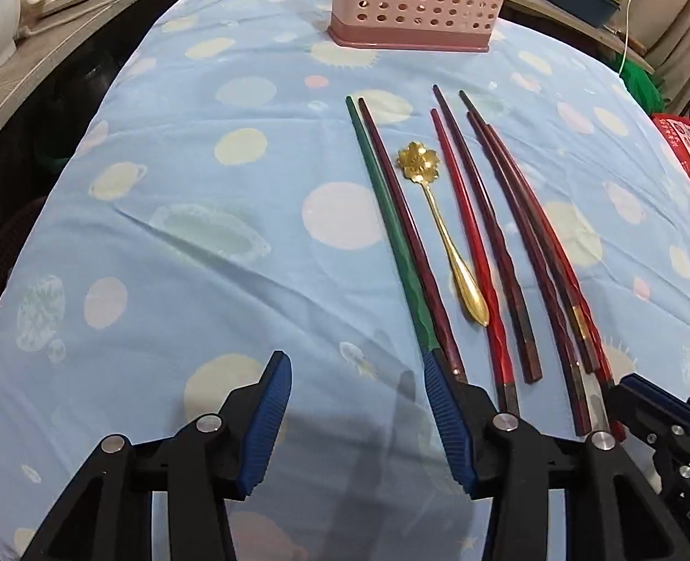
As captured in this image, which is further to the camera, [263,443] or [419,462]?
[419,462]

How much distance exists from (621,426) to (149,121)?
1.247ft

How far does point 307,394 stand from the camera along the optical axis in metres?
0.141

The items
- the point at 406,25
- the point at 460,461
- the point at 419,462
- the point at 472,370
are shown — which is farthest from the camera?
the point at 406,25

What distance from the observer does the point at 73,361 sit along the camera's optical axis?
133 mm

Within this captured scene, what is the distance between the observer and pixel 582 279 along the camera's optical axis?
17.9 cm

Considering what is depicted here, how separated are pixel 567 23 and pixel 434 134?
0.657m

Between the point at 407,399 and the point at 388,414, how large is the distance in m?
0.011

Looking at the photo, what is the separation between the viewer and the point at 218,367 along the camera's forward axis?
14.3cm

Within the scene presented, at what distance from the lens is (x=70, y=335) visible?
5.45 inches

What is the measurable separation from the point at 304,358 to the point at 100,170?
0.196m

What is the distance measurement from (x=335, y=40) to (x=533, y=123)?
0.678 ft

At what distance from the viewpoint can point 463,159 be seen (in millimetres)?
213

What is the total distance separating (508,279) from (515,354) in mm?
42

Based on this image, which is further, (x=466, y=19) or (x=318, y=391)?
(x=466, y=19)

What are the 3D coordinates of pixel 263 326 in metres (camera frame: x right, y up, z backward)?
(-0.037, -0.021, -0.153)

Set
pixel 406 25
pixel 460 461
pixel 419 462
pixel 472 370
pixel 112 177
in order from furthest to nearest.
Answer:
pixel 406 25 → pixel 112 177 → pixel 472 370 → pixel 419 462 → pixel 460 461

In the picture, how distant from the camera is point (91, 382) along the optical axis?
130mm

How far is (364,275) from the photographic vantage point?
16.9 centimetres

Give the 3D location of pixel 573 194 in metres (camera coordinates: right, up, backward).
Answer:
(0.172, 0.063, -0.211)

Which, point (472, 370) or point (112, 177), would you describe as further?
point (112, 177)

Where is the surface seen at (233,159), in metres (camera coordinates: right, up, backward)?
(-0.071, 0.075, -0.197)

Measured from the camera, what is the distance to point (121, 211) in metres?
0.175
